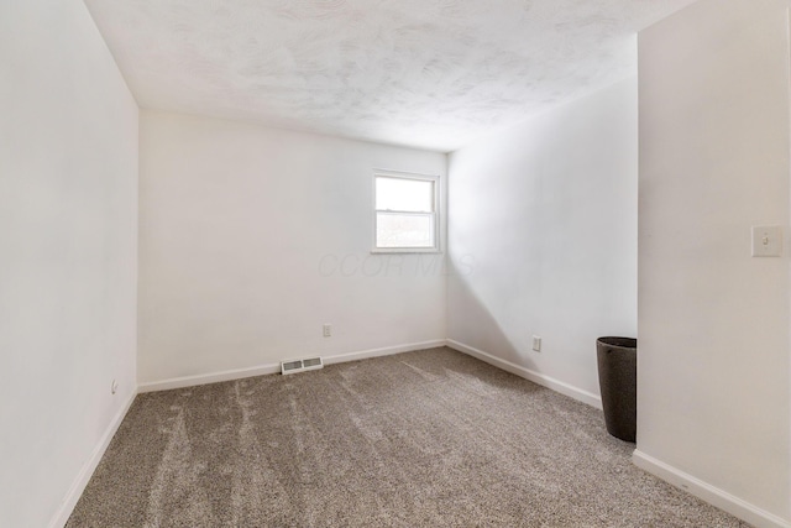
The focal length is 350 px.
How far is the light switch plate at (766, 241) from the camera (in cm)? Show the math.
Opposite edges: (766, 226), (766, 257)
Actual size ≈ 12.9 cm
Apparent size = 257 − 226 = 31 px
Depth = focal length × actual size / apparent size = 350 × 12.9 / 31 = 145.6 cm
